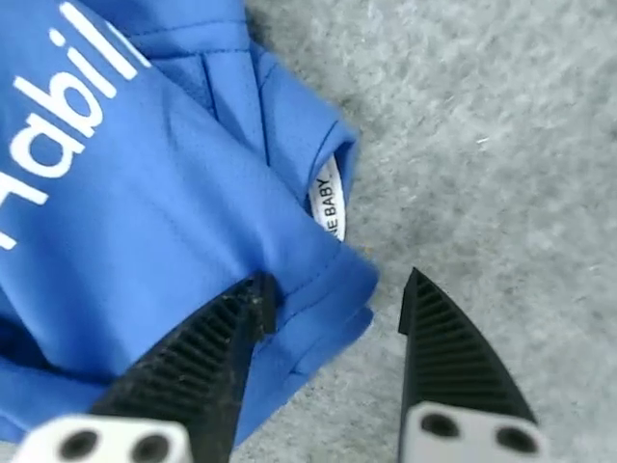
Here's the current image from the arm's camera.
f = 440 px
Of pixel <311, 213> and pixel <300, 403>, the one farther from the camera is pixel <300, 403>.
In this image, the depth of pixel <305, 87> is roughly 12 cm.
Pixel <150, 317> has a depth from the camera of 14 cm.
